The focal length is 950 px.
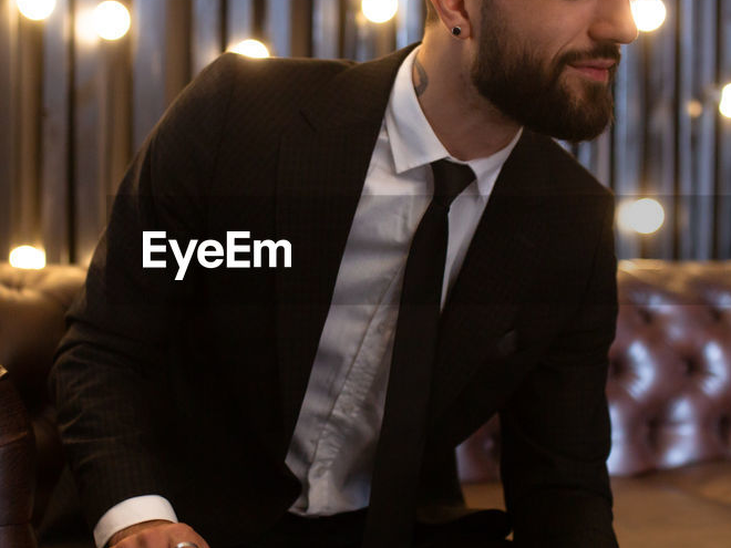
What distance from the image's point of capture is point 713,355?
2.43 metres

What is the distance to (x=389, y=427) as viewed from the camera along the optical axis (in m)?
1.29

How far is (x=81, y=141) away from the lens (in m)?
2.20

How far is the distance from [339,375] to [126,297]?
1.05 ft

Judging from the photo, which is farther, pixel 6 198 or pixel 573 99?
pixel 6 198

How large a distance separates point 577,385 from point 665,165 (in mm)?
1711

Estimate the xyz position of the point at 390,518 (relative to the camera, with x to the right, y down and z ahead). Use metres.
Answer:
(0.03, 0.33, 1.27)

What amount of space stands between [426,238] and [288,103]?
0.30 metres

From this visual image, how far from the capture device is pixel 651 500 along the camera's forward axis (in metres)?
2.00

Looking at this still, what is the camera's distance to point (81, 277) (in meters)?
1.86

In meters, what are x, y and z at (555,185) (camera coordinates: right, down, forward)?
(0.29, -0.14, 1.49)

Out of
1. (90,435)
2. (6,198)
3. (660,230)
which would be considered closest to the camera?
(90,435)

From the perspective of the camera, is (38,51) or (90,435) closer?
(90,435)

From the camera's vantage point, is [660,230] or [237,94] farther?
[660,230]

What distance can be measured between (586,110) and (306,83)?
42 cm

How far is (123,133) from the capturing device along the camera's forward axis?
7.41 feet

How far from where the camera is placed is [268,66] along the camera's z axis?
4.76 ft

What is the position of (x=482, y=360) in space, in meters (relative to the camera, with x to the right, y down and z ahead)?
(0.16, 0.12, 1.36)

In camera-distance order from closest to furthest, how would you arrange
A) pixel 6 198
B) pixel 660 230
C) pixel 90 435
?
pixel 90 435
pixel 6 198
pixel 660 230

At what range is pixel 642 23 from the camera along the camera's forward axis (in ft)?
9.49

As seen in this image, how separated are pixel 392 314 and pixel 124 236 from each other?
398mm

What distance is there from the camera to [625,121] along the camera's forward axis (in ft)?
9.45

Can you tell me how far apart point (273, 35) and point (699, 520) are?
1501 millimetres
